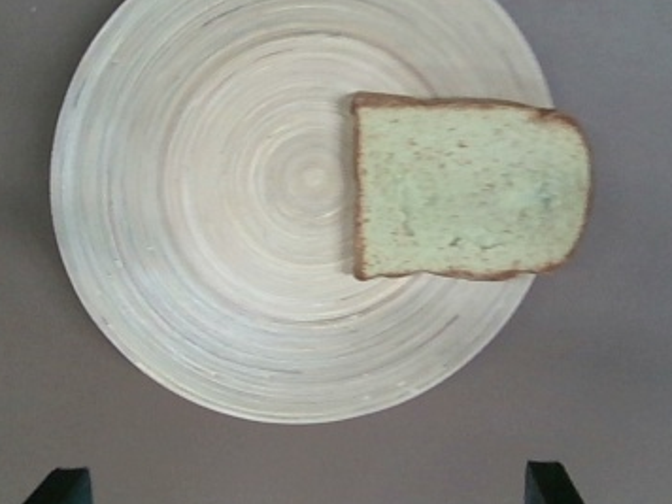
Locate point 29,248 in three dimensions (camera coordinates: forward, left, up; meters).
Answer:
(0.452, 0.187, 0.003)

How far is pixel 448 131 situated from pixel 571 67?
0.362 ft

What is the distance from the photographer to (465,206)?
44.0 centimetres

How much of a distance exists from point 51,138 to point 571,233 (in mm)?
314

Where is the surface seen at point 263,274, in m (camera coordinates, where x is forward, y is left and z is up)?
(0.470, 0.046, -0.014)

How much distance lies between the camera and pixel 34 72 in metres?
0.417

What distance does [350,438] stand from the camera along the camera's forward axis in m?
0.538

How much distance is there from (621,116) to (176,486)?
1.314ft

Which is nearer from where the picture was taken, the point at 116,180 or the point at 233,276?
the point at 116,180

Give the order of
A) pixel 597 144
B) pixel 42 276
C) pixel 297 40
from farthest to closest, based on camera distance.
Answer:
pixel 597 144 → pixel 42 276 → pixel 297 40

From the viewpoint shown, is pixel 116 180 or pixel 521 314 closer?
pixel 116 180

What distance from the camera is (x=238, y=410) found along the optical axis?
48.0 centimetres

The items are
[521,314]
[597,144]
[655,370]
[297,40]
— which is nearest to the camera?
[297,40]

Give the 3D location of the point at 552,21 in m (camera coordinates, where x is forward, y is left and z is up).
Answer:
(0.457, -0.139, 0.148)

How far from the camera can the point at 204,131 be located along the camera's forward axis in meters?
0.433

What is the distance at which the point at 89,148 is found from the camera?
41.1cm

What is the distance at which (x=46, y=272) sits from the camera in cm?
45.9

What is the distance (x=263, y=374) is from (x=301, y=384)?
0.025m

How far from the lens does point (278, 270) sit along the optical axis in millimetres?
472

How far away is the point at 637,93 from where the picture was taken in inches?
18.99

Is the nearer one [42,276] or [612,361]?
[42,276]

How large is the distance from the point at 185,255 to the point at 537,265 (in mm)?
216

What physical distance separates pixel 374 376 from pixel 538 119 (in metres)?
0.195
